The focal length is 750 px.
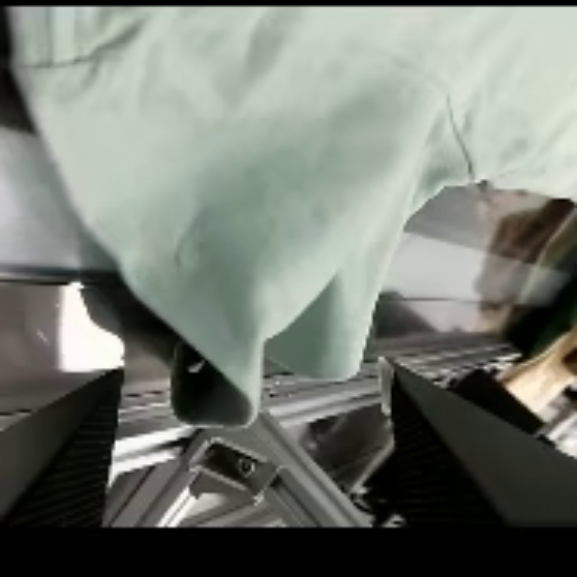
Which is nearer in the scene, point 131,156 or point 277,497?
point 131,156

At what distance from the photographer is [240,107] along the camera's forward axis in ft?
0.70

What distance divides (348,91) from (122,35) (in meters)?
0.10

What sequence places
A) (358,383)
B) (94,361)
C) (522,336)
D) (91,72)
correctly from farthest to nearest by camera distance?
(522,336) → (358,383) → (94,361) → (91,72)

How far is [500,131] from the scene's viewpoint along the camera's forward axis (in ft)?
1.20

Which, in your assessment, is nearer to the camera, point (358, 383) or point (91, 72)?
point (91, 72)

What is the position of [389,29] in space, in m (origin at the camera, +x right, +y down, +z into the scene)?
(0.033, -0.085, 0.244)

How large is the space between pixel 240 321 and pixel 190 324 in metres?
0.01

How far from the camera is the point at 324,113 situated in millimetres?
243

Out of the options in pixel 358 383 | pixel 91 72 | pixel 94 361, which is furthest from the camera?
pixel 358 383

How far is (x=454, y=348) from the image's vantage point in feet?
1.98

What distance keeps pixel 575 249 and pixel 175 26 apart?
0.60 meters

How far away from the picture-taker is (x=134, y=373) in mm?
267

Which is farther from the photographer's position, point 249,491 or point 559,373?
point 559,373

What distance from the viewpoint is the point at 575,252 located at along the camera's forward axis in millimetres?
710

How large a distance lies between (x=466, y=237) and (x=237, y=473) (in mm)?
220

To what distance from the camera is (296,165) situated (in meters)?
0.24

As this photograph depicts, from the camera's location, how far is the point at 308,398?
383 millimetres

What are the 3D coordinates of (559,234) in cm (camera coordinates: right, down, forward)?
(22.1, -4.4, 61.9)

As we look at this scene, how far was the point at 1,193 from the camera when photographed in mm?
170

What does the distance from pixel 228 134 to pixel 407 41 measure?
8.1cm

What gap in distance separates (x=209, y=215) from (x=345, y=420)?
298 millimetres

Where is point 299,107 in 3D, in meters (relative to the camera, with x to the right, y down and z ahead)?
(0.003, -0.057, 0.234)
